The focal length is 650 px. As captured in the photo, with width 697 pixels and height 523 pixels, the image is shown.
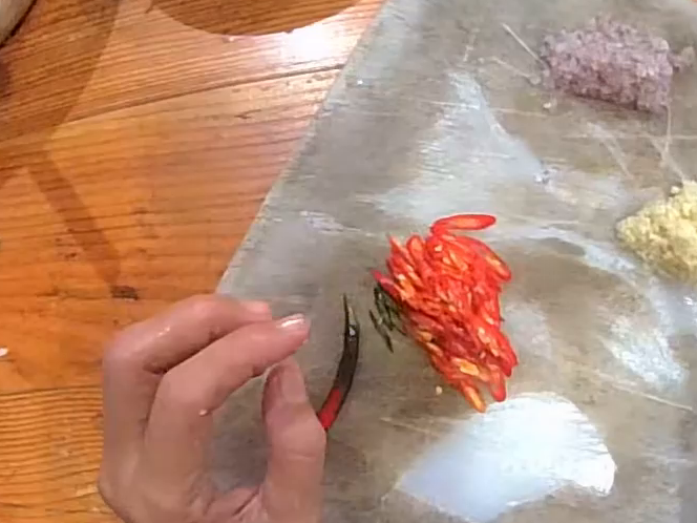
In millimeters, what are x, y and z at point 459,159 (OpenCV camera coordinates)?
(47, -44, 272)

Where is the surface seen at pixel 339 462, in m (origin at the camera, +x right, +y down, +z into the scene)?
(-0.004, 0.086, 0.266)

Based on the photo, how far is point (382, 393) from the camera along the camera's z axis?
0.265 metres

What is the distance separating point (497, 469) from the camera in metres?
0.258

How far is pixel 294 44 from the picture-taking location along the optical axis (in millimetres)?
296

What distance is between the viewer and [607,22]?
0.263m

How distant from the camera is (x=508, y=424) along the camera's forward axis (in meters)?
0.259

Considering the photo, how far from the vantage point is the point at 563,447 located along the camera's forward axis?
0.838 feet

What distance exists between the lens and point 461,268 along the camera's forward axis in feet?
0.843

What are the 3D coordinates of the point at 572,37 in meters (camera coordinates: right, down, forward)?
(0.097, -0.100, 0.261)

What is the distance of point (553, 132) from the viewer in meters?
0.268

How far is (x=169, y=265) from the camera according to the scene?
29.2cm
